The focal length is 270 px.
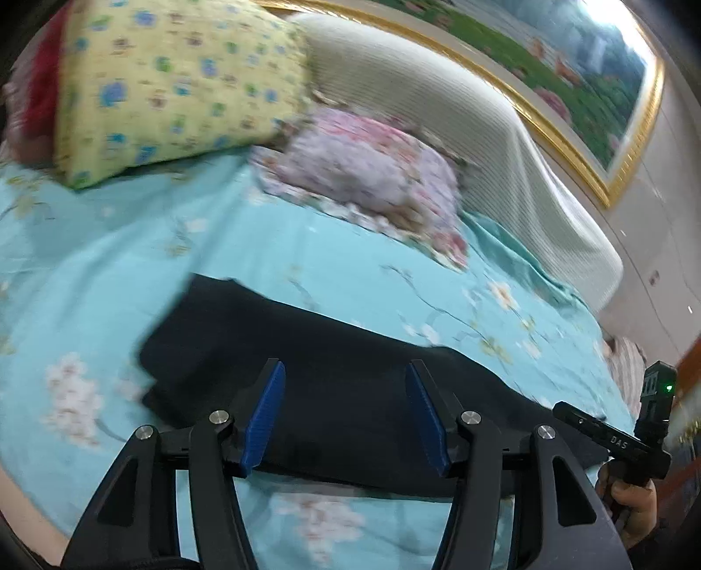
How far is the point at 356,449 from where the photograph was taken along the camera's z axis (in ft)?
0.557

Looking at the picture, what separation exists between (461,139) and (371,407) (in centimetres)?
59.8

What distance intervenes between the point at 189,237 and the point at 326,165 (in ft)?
0.941

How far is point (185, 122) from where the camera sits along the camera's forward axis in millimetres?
253

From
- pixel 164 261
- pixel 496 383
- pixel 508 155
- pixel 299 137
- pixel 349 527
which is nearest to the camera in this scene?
pixel 349 527

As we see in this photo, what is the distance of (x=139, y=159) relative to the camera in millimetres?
231

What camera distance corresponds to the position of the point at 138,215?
22.7 centimetres

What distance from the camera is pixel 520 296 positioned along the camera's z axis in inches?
22.73

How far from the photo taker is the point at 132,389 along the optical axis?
136 mm

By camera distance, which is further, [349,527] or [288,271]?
[288,271]

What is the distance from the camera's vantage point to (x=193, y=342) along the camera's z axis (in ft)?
0.559

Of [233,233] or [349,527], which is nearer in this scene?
[349,527]

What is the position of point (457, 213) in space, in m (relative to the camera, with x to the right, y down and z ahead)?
(0.277, -0.200, 0.600)

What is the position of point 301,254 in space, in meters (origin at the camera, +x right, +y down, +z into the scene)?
(-0.053, -0.049, 0.329)

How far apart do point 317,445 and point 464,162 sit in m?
0.636

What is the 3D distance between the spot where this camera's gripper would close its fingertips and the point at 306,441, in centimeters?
7.4

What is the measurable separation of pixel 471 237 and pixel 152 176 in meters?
0.664

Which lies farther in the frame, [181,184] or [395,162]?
[395,162]

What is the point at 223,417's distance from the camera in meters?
0.073

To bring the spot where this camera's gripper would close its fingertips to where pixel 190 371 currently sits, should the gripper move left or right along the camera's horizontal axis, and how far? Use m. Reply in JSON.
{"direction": "left", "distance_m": 0.102}

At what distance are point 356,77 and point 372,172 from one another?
263 millimetres

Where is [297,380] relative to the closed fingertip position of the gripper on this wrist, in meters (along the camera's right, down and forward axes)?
(-0.034, 0.028, 0.059)

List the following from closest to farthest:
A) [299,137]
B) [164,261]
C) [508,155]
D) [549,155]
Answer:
[164,261] → [299,137] → [508,155] → [549,155]

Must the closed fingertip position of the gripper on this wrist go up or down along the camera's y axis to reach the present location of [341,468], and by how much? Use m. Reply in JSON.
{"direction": "down", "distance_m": 0.084}

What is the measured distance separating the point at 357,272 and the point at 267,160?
0.861 ft

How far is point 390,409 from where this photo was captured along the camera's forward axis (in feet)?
0.663

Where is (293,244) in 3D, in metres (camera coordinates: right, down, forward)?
(-0.064, -0.064, 0.334)
